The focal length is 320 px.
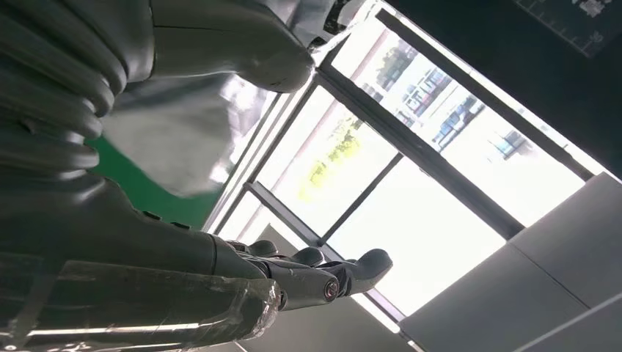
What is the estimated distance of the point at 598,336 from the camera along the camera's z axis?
204.1cm

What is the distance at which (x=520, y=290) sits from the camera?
7.603 ft

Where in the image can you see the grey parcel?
(169,140)

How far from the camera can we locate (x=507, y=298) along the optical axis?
2365 mm

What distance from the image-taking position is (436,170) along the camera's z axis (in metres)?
2.41

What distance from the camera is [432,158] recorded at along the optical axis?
2.41 meters

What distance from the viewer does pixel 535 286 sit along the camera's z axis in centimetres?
227.1

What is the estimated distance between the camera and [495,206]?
7.658ft

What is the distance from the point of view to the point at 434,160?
240.8 cm

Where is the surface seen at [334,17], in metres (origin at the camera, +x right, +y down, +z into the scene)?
(0.030, -0.200, 0.388)
